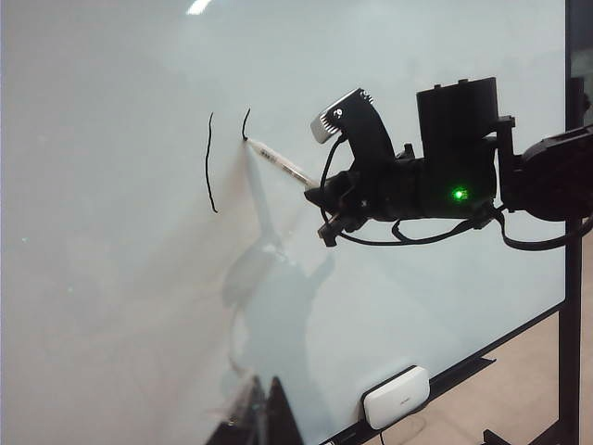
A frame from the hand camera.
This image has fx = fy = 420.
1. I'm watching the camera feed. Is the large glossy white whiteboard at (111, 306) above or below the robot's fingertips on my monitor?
above
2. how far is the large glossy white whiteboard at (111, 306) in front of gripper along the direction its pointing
31.1 centimetres
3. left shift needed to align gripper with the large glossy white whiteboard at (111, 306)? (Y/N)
Y
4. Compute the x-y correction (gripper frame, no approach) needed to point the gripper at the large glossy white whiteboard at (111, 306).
21.5 centimetres to the left and 23.8 centimetres down
